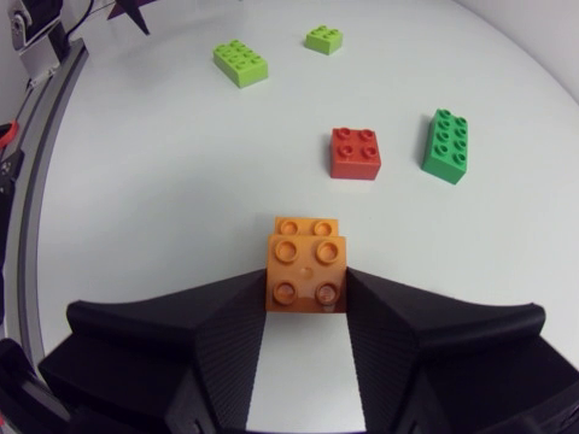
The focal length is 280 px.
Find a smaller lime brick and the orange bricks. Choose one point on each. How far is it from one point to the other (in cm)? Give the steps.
Smaller lime brick: at (323, 39), depth ≈ 26.2 cm
Orange bricks: at (308, 256), depth ≈ 11.1 cm
Difference across the image ≈ 20.1 cm
Depth difference = 26.2 - 11.1 = 15.1 cm
Straight-line distance = √(difference across the image² + depth difference²) = √(20.1² + 15.1²) = 25.1 cm
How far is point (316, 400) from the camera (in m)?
0.119
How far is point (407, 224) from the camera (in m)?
0.177
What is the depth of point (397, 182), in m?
0.193
